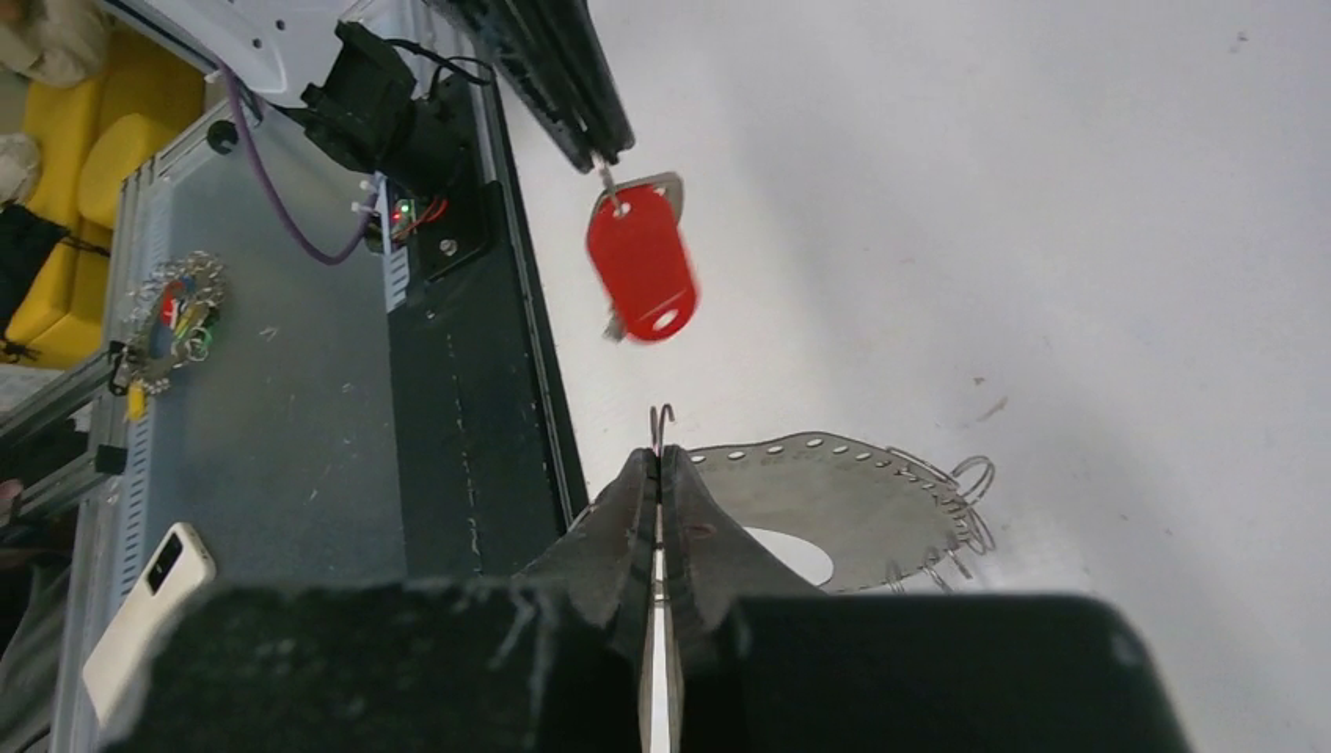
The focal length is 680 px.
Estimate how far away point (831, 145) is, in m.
0.415
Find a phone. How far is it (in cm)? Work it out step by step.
Pixel: (178, 573)
Edges: (92, 701), (200, 540)
Span in pixels = sqrt((200 - 92)^2 + (701 - 540)^2) = 194 px
Actual span: about 17.4 cm
Distance from the camera = focal length * actual span / span in pixels = 680 * 17.4 / 194 = 61.0 cm
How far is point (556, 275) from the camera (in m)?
0.486
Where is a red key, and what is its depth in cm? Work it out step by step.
Pixel: (634, 243)
Edges: (601, 279), (684, 250)
Span in pixels = sqrt((684 - 601)^2 + (279 - 250)^2) = 88 px
Actual span: about 2.1 cm
Distance from the camera = focal length * actual span / span in pixels = 680 * 2.1 / 88 = 16.2 cm
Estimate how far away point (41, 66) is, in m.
2.246
